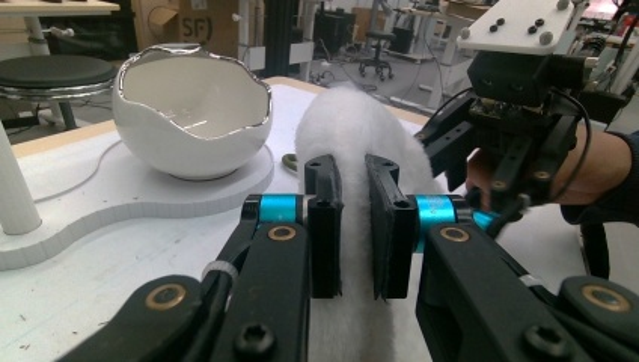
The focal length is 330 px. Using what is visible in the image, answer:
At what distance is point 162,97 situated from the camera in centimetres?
31.5

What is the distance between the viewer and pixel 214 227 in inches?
10.76

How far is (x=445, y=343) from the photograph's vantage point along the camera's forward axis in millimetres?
70

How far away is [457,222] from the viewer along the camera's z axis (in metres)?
0.084

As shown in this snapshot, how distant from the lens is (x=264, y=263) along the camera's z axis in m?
0.064

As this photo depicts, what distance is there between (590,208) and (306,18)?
8.974ft

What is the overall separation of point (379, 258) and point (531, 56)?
189 mm

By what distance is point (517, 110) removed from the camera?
22.0 centimetres

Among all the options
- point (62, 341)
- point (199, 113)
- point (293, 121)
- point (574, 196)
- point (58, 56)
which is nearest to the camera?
point (62, 341)

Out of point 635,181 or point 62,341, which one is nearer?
point 62,341

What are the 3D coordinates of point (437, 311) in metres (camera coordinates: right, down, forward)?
(0.027, 0.030, 0.075)

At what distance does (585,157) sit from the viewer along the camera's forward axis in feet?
0.728

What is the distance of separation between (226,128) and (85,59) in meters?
1.002

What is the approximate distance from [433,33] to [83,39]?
10.481 feet

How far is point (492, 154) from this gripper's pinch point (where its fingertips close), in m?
0.175

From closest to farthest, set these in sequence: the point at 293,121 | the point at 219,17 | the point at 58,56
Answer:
the point at 293,121
the point at 58,56
the point at 219,17

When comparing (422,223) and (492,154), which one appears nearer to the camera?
(422,223)

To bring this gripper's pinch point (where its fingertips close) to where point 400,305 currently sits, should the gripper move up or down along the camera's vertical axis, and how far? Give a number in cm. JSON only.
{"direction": "down", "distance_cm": 2.9}

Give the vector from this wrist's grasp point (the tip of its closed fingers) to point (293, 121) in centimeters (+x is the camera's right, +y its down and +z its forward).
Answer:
(-4.9, -9.7, 37.8)

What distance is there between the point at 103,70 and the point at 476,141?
110.0cm

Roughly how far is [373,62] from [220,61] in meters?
3.515

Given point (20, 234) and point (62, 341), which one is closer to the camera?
point (62, 341)

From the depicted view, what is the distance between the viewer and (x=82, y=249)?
235 mm

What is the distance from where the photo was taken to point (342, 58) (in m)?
3.536

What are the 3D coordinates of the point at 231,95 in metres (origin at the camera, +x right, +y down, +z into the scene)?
(-0.092, -0.089, 0.341)

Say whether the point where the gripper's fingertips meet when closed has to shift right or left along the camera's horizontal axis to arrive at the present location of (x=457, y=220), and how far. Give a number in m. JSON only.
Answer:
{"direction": "right", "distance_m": 0.026}

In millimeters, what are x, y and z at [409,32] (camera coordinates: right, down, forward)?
(1019, -1694, 3713)
